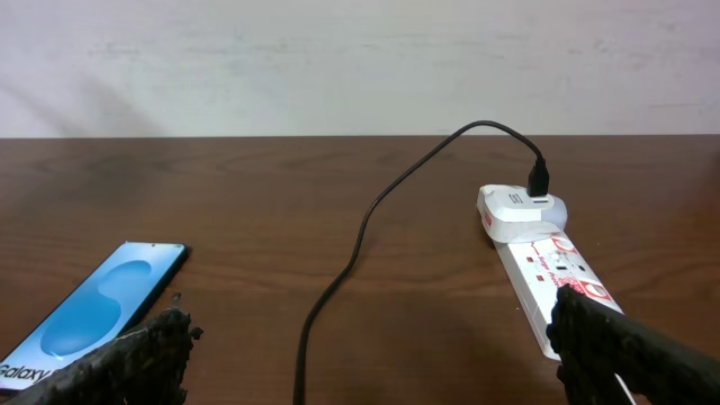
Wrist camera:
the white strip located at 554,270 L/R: Right
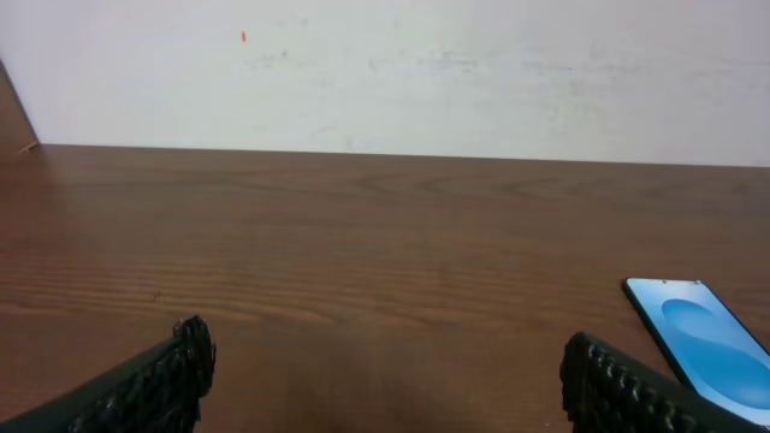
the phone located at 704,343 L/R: Right
